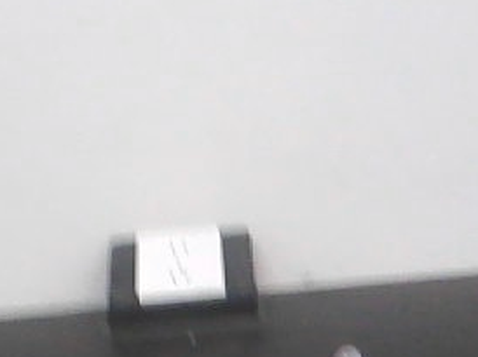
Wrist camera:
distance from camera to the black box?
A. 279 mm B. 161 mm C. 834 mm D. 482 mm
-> C
